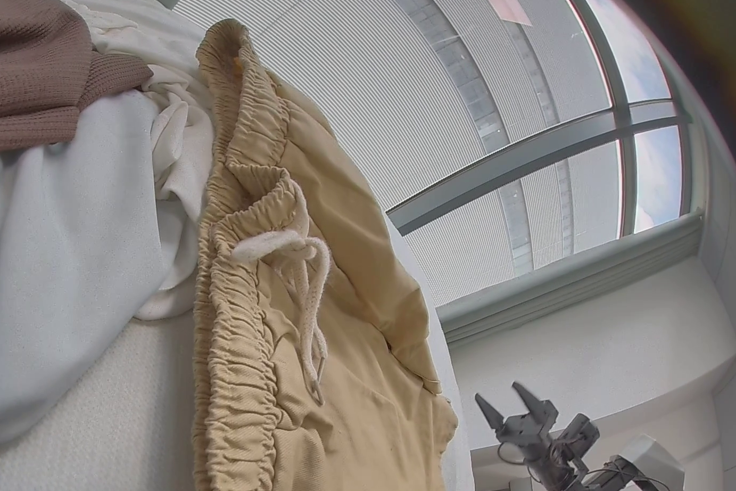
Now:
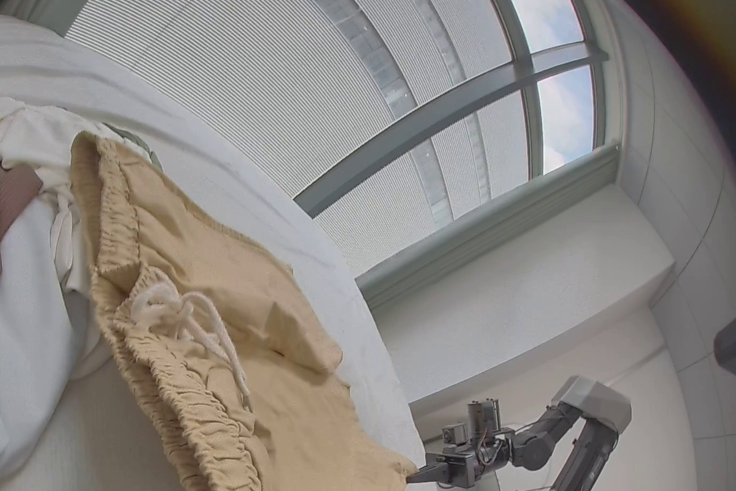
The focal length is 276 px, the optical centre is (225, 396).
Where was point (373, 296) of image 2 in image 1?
[449, 331]
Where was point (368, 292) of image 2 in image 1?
[444, 326]
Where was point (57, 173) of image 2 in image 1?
[173, 72]
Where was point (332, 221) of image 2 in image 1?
[416, 246]
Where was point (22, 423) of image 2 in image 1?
[33, 362]
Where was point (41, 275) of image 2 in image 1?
[130, 159]
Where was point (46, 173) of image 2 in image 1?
[159, 69]
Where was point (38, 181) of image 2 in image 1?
[147, 71]
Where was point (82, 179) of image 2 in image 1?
[204, 82]
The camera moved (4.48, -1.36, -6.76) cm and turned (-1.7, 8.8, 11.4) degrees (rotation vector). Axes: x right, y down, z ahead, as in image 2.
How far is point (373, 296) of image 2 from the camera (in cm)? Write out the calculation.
In image 1: (449, 331)
Lens distortion: too large to triangulate
Estimated depth ≈ 177.5 cm
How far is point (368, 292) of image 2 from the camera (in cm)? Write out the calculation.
In image 1: (444, 326)
Lens distortion: too large to triangulate
Estimated depth ≈ 174.5 cm
